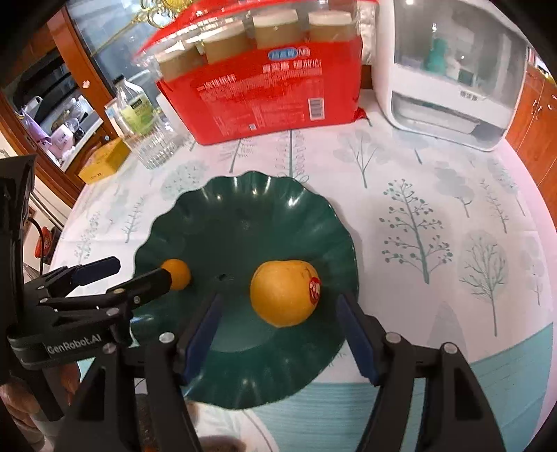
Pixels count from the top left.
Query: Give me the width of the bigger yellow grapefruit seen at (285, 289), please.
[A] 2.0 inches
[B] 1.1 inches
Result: [A]
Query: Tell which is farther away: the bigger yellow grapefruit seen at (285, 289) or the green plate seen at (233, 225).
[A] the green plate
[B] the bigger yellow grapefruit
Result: [A]
